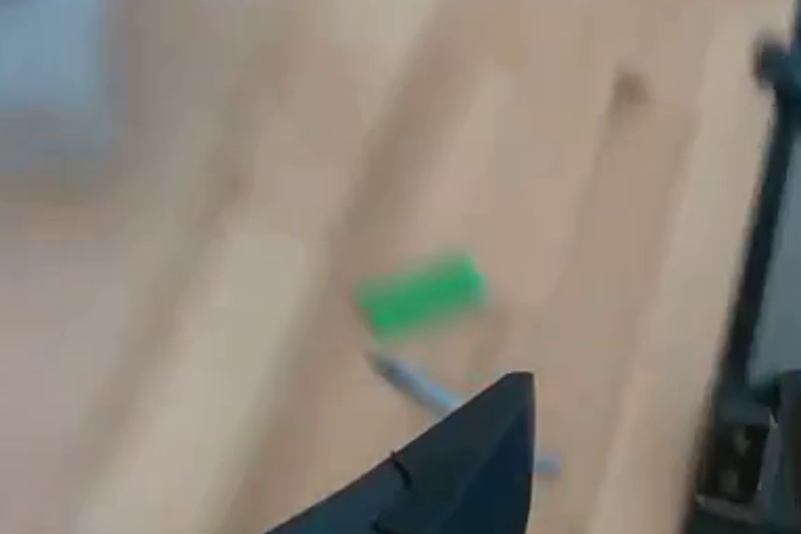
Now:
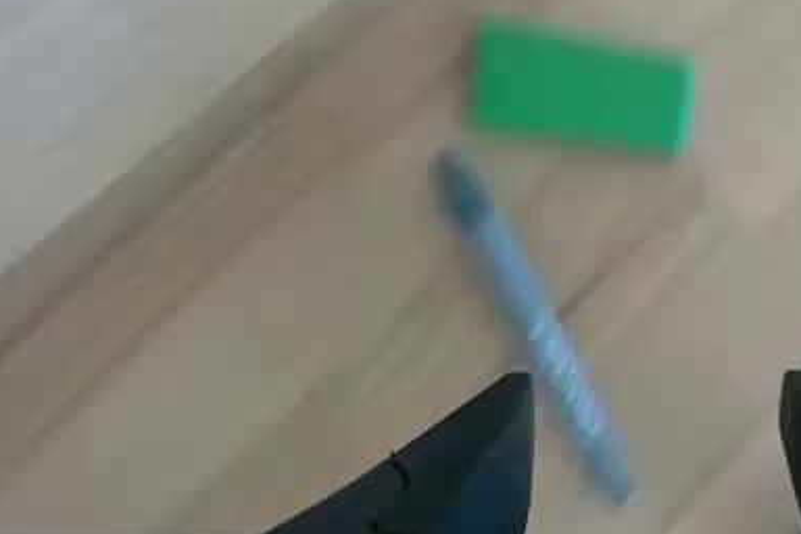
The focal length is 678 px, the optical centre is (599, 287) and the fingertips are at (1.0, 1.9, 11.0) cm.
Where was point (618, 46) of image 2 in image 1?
[429, 262]
